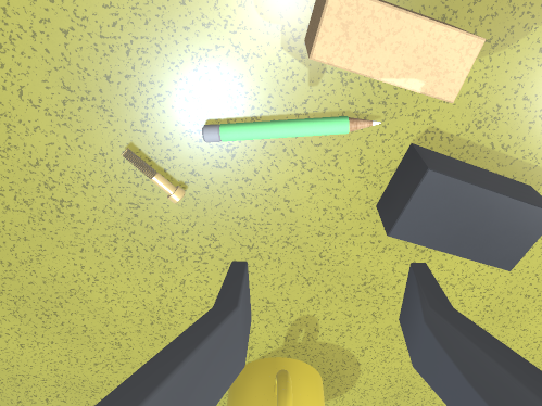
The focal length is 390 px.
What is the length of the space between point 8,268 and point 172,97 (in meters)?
0.165

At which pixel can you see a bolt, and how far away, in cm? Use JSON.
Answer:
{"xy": [154, 176], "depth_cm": 21.6}

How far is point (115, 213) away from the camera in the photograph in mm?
239

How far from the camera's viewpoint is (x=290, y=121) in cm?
19.8

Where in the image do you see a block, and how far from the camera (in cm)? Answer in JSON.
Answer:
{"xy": [463, 210], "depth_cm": 19.3}

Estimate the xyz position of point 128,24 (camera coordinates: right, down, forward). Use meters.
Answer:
(-0.063, -0.080, 0.183)

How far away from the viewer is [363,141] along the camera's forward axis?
0.684ft

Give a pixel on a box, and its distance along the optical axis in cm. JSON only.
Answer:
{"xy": [389, 42], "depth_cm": 14.4}

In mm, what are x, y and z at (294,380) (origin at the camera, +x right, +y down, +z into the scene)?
(20, 138, 294)

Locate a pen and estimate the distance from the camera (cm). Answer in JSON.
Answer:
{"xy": [284, 128], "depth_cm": 19.7}

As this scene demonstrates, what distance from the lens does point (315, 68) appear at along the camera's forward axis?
18.9cm

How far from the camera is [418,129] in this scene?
0.204 m

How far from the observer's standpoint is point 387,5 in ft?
0.451

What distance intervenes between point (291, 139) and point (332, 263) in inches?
3.65

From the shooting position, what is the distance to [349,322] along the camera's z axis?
28.6 centimetres

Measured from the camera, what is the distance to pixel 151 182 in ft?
0.744
